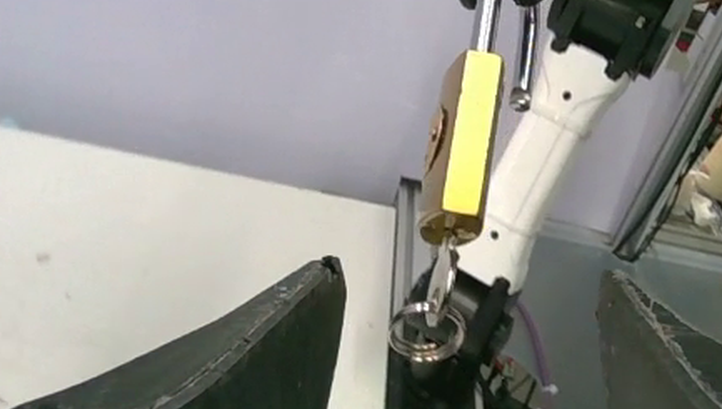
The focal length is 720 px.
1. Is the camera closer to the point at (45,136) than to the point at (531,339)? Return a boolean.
False
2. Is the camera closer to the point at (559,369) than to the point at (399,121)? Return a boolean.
True
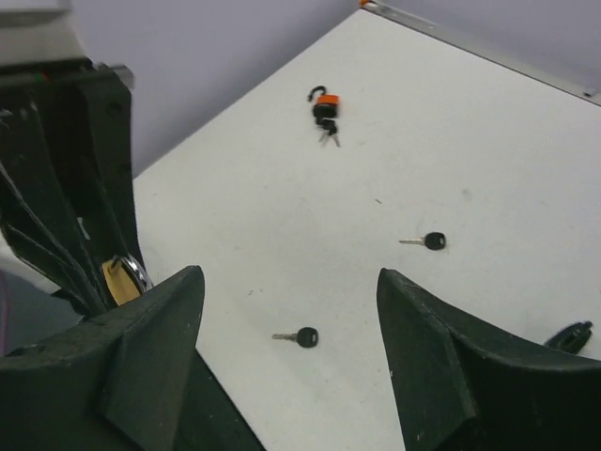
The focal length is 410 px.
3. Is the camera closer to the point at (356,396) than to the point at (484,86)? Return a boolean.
True
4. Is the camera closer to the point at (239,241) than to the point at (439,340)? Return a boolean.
False
